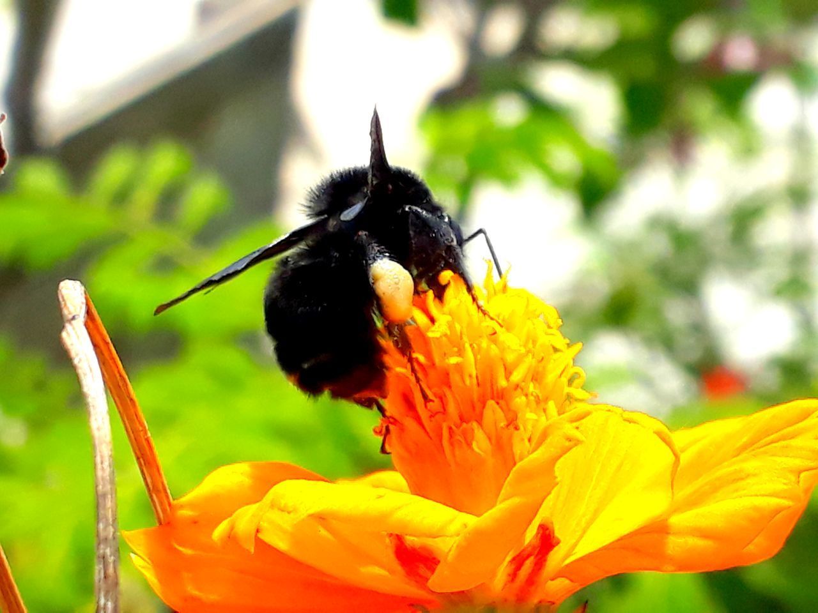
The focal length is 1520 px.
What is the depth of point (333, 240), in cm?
12.2
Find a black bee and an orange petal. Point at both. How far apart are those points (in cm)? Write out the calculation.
Black bee: pixel (348, 272), depth ≈ 12.1 cm
Orange petal: pixel (348, 530), depth ≈ 10.3 cm
Gap across the image ≈ 1.8 cm
Depth gap = 12.1 − 10.3 = 1.8 cm
Total distance = √(gap across the image² + depth gap²) = √(1.8² + 1.8²) = 2.5 cm
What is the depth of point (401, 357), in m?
0.118
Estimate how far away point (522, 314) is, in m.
0.119
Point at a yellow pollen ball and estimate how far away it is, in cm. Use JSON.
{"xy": [393, 289], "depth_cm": 11.6}
